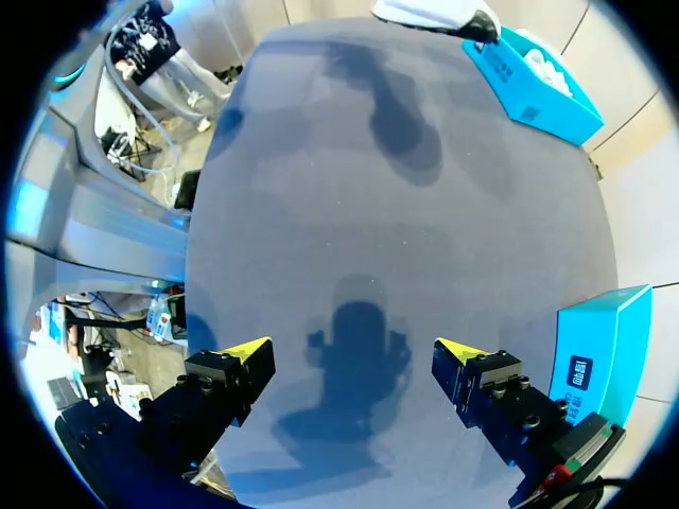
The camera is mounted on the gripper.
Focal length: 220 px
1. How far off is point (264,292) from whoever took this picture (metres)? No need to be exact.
0.29 metres
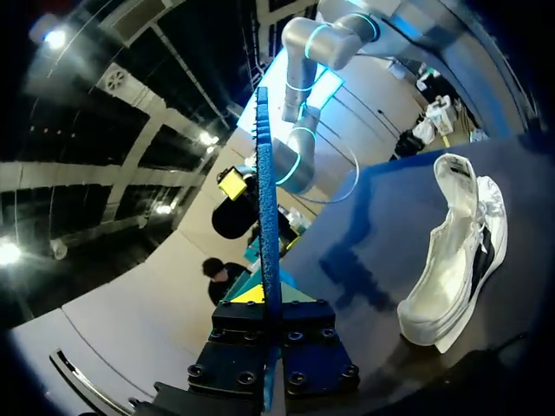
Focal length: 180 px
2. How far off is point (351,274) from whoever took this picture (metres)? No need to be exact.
0.44 metres
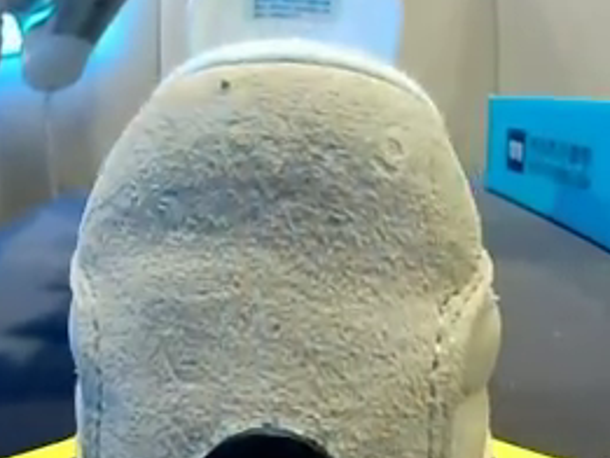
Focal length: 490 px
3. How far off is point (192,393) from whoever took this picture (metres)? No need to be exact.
0.06 metres
